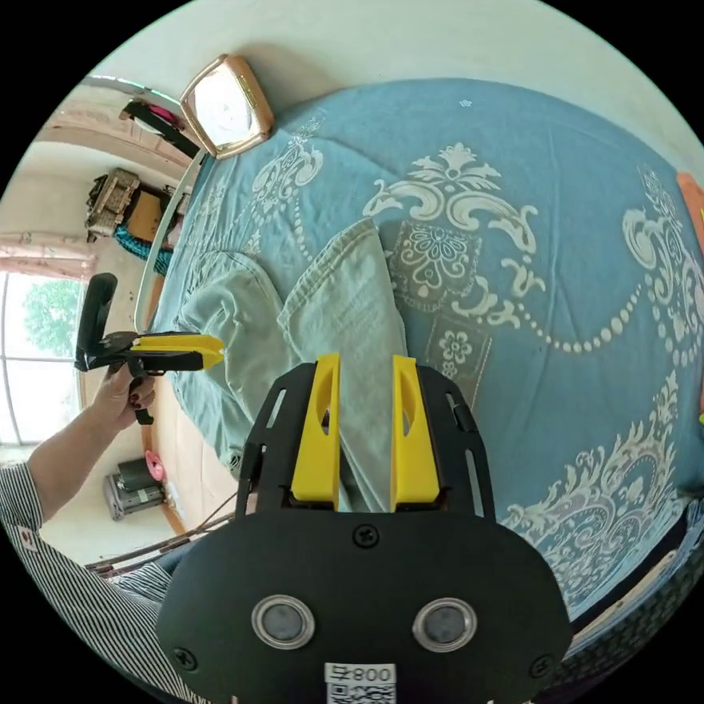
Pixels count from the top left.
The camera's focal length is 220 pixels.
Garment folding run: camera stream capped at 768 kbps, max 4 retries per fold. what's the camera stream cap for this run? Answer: 768 kbps
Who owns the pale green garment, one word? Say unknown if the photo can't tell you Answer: Unknown
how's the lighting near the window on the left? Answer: Bright daylight, a bit washed out
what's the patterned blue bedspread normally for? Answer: It covers a bed to protect it and make it look nice.
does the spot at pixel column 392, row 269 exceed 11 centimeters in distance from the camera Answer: Yes
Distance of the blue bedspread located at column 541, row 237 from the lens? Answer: 18.5 centimeters
